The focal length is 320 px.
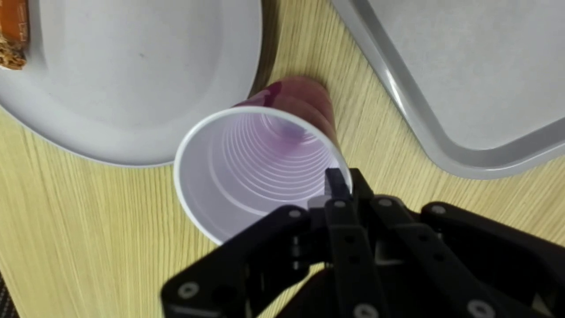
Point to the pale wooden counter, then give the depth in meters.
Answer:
(114, 229), 0.371 meters

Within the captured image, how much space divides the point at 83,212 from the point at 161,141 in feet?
0.502

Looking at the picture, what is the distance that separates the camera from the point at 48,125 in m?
0.297

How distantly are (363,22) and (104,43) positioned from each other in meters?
0.204

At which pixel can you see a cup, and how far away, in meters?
(261, 172), 0.204 meters

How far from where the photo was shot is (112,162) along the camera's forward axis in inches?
12.02

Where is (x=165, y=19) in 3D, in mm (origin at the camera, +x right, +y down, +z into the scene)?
(-92, -107, 249)

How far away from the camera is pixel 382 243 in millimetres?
118

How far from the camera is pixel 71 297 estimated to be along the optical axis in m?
0.451

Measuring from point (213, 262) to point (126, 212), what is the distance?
302mm

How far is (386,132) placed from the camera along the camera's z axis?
270 millimetres

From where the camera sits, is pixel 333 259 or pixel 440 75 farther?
pixel 440 75

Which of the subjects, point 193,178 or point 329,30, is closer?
point 193,178

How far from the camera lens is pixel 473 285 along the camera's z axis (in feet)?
0.255

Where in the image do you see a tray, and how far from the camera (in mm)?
(411, 105), 243 mm

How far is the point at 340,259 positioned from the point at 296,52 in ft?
0.636

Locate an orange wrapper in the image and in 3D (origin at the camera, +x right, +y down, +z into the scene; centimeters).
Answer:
[14, 20], at (-20.1, -10.4, 24.1)

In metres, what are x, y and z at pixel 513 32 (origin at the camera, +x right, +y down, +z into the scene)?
(0.157, -0.087, 0.222)

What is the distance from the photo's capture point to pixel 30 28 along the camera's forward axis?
262mm

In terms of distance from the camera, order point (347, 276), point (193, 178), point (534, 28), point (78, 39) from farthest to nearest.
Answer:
1. point (78, 39)
2. point (534, 28)
3. point (193, 178)
4. point (347, 276)

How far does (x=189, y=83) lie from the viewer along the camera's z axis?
0.270 m

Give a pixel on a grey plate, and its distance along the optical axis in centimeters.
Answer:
[145,97], 28.2 centimeters
